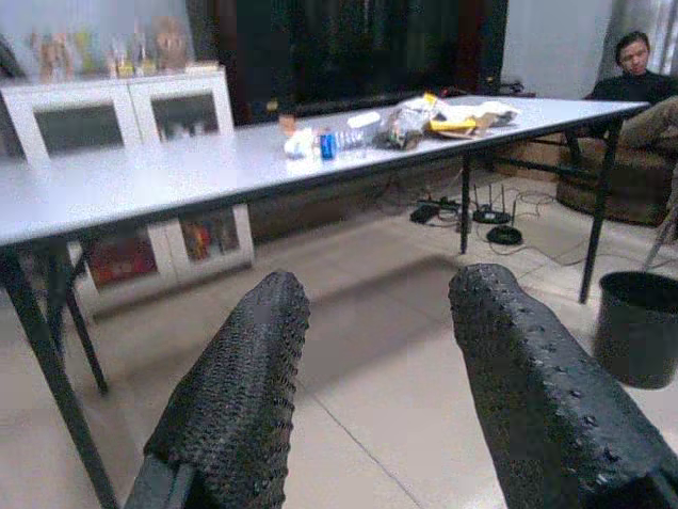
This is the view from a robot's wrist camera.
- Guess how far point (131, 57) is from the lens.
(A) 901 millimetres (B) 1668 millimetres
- B
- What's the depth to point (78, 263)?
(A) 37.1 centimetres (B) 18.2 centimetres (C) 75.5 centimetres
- C
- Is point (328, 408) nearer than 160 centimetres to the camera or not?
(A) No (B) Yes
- B
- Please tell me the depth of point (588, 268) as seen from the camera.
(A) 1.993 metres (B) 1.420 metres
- B
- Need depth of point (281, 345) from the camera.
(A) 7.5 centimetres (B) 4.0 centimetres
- A
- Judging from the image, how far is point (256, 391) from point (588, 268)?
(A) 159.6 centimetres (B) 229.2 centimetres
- A
